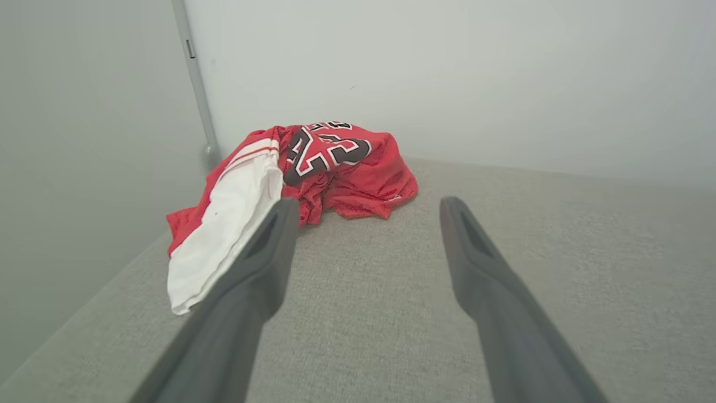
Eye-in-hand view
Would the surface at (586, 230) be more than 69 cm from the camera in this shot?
No
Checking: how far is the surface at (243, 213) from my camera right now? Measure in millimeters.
308
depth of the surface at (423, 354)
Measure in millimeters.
236
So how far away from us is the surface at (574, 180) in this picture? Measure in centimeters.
42.8
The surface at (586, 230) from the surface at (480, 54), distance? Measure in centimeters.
37.6
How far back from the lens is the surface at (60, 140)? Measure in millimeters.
528
